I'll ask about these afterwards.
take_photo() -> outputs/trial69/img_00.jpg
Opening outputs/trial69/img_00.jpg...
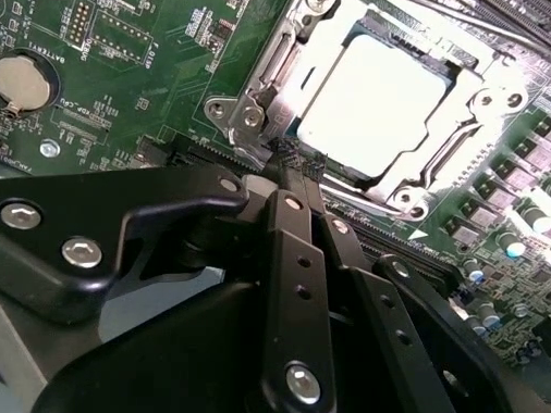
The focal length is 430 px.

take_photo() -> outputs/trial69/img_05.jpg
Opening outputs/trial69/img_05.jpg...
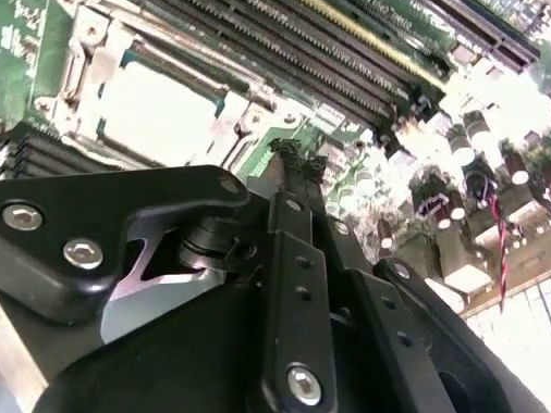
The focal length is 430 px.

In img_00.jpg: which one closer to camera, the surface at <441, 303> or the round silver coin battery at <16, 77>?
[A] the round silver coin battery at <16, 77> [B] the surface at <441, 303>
B

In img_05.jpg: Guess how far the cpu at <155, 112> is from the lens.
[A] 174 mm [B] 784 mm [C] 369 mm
A

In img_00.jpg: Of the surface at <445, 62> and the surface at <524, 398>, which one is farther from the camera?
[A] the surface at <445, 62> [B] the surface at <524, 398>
A

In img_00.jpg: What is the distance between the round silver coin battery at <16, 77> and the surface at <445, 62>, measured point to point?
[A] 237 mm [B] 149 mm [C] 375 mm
B

